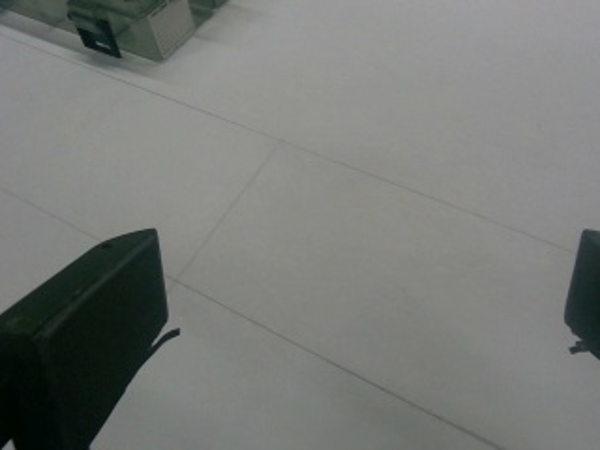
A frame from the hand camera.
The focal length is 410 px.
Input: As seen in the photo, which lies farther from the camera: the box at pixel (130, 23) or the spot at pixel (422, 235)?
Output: The box at pixel (130, 23)
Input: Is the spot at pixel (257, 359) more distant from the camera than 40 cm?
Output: No
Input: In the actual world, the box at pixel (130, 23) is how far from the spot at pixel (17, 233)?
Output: 13 cm
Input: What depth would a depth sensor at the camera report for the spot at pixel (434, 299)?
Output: 17 cm
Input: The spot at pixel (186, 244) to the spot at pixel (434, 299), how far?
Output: 12 cm
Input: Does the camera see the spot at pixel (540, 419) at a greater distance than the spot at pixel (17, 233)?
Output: No
